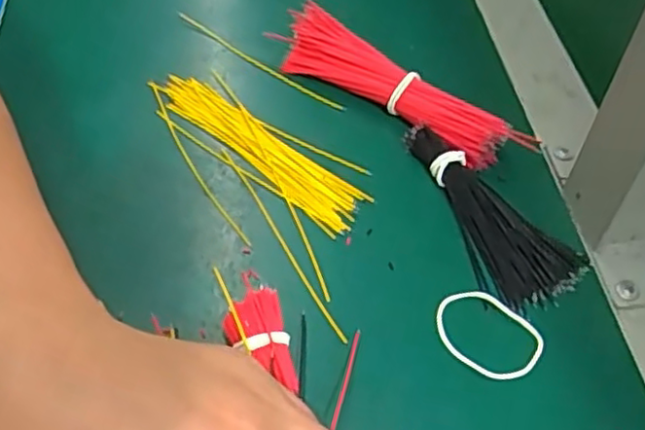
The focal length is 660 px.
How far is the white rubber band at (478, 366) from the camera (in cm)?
27.7
